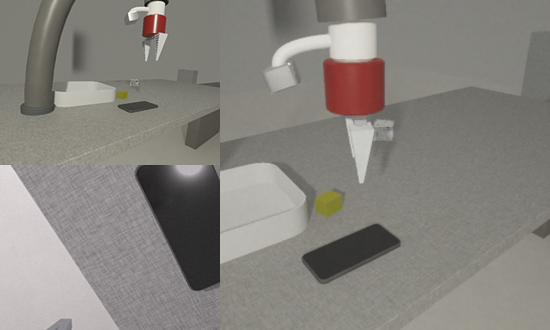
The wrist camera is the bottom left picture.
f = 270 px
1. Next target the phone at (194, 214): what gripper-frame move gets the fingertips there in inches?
right: 1.9 inches, up: 0.5 inches and forward: 6.2 inches
